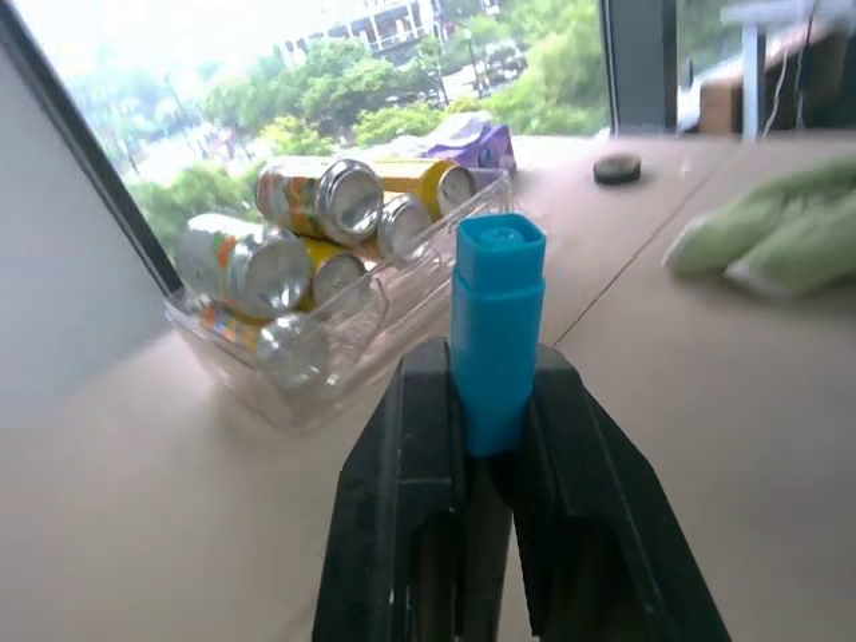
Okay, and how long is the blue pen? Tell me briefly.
It's 3.4 centimeters long.

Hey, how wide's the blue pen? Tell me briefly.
About 1.1 centimeters, judging by the image.

